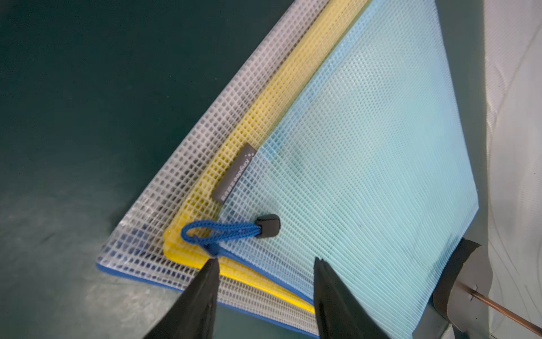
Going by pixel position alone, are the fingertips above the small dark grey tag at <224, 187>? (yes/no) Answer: no
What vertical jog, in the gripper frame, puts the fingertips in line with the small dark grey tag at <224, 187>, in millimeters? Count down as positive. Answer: -32
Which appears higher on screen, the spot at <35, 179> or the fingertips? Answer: the spot at <35, 179>
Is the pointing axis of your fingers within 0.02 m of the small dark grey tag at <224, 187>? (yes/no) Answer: no
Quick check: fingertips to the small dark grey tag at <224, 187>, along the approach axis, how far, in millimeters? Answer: 25
